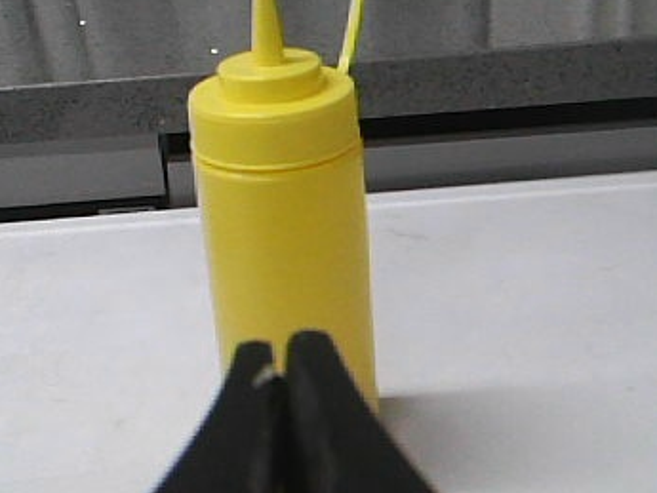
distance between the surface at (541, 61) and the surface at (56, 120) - 312 mm
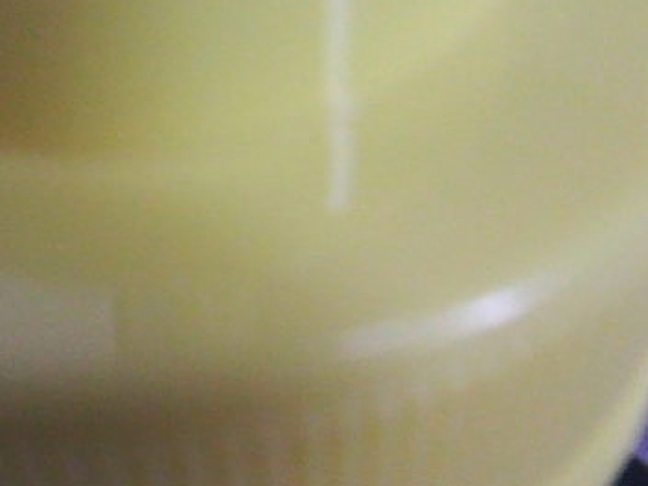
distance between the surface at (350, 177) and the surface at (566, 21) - 76 mm
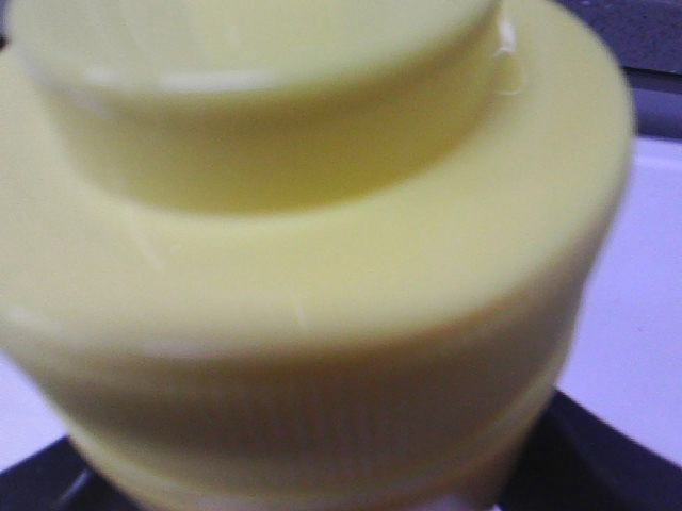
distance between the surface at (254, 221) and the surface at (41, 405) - 183 mm
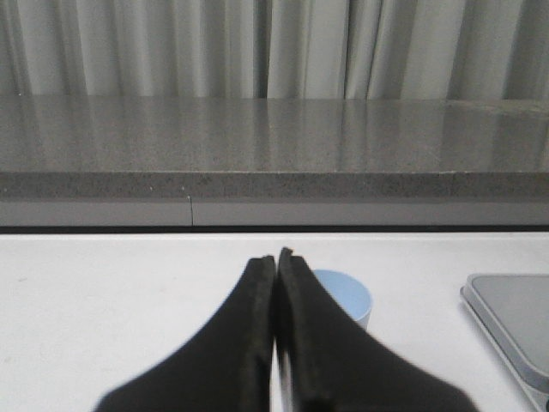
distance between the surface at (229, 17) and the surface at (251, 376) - 1165 mm
